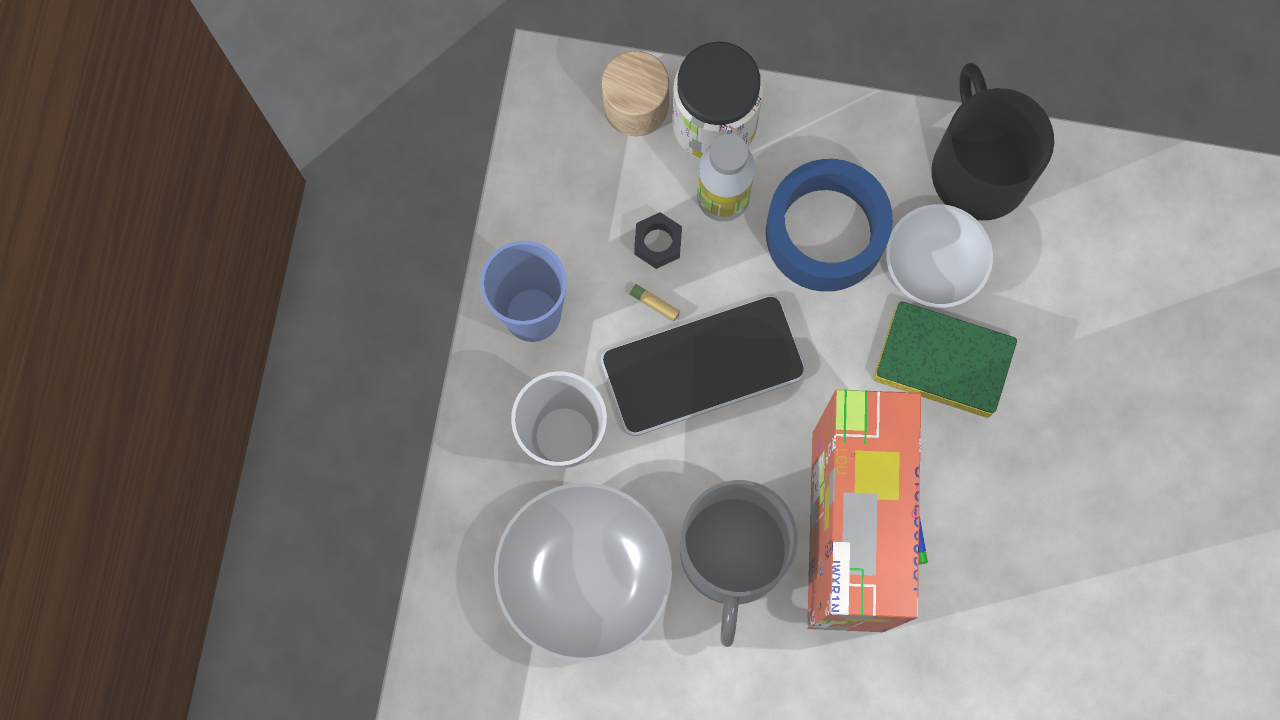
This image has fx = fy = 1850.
(1) Width of the cup @ (525, 289) greater than 0.05 m? (yes/no)
Solution: yes
(2) The mug @ (991, 149): how wide in m?
Solution: 0.09
(3) Work out how far the cup @ (525, 289) is from the camera's viewpoint. Report lengths in m.
Solution: 1.55
(4) depth from camera for the nut @ (663, 225)
Report lengths in m.
Solution: 1.55
(5) Compute the depth of the mug @ (991, 149) in camera coordinates. Report lengths in m.
Solution: 1.57
